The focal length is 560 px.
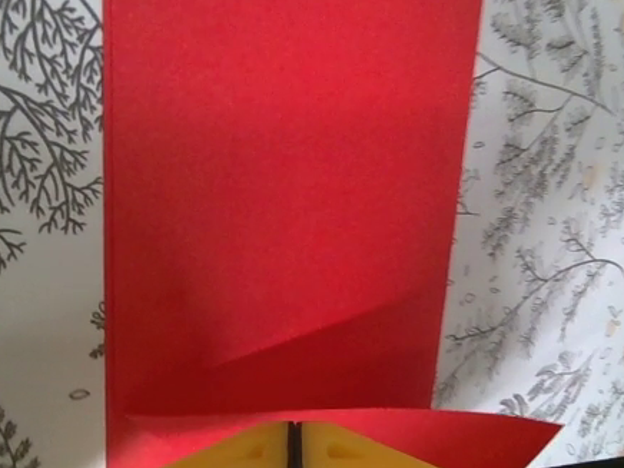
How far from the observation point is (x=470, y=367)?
176mm

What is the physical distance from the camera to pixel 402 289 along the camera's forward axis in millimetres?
143

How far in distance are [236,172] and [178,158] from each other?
0.040ft

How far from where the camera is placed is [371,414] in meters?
0.116

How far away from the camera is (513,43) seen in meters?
0.155

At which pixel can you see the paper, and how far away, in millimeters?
[279,158], 107 millimeters

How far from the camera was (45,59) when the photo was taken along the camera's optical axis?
7.5 centimetres

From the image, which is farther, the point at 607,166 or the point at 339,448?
the point at 607,166

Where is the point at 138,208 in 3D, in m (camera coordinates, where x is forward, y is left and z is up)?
(0.089, 0.028, 0.004)

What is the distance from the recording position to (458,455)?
12.6 centimetres

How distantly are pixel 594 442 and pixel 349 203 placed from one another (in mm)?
234

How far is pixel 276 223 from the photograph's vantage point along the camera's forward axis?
0.358 feet

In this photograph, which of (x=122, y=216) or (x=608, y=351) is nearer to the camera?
(x=122, y=216)

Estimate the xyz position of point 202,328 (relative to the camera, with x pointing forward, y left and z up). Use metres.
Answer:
(0.102, 0.020, -0.017)

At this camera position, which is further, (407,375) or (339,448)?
(407,375)

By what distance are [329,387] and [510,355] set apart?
8.9 centimetres

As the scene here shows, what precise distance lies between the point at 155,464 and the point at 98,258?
4.2cm

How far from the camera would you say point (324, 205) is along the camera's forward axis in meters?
0.117
